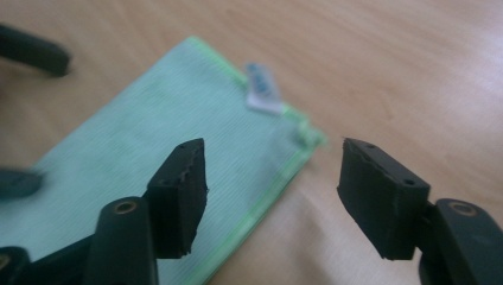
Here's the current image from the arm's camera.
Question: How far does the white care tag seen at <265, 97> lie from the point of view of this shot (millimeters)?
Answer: It's 177 millimeters away.

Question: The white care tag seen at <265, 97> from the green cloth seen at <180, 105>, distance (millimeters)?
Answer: It comes to 58 millimeters.

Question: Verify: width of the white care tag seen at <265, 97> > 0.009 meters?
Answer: yes

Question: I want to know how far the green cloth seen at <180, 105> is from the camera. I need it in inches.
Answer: The depth is 7.0 inches.

